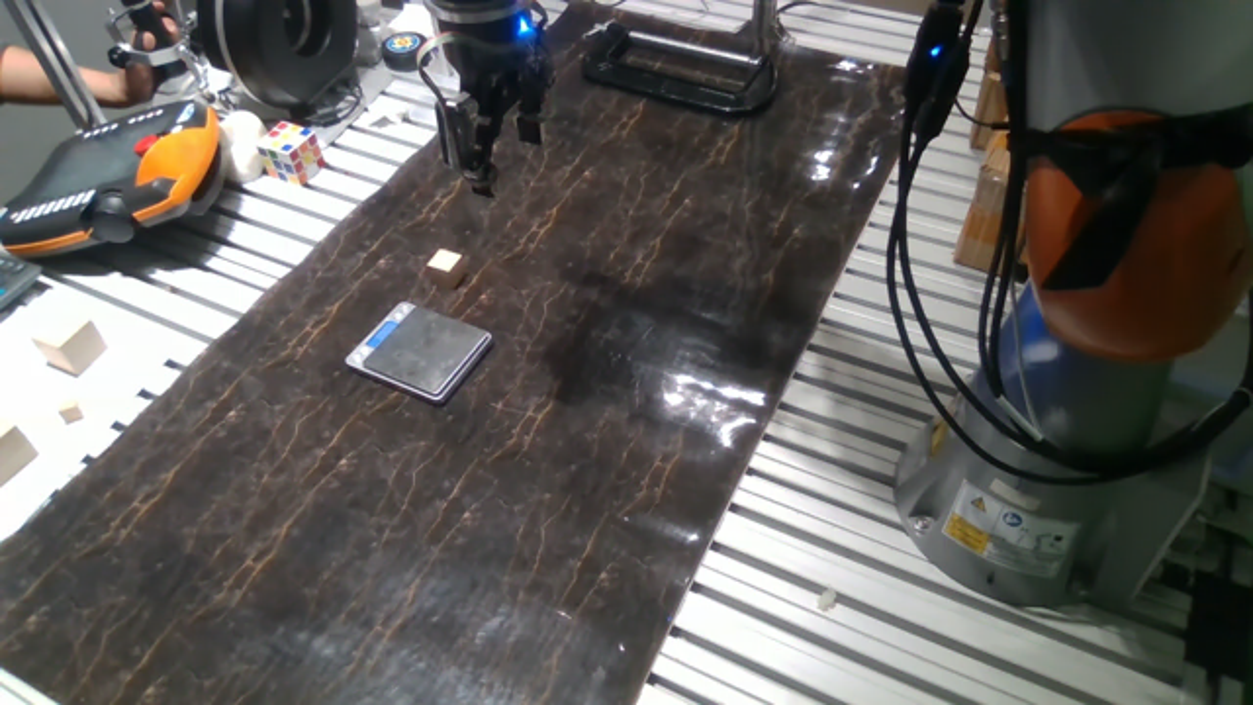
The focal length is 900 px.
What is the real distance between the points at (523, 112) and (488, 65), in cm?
12.4
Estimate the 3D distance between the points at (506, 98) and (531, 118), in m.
0.083
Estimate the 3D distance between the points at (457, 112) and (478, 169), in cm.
6.9
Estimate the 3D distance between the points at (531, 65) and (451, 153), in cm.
12.7
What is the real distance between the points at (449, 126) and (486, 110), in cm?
4.0
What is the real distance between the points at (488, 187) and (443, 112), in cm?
8.9
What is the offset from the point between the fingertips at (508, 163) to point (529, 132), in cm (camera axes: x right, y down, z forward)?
1.8, -3.4, 1.9
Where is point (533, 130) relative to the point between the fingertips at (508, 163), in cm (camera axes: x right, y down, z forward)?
2.2, -3.5, 1.5
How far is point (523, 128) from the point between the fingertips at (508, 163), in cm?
4.4
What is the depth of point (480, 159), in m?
0.777
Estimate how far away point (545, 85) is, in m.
0.839
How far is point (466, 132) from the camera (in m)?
0.744
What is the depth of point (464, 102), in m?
0.742
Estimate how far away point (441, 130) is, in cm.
74.8
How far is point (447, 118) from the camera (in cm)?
73.8
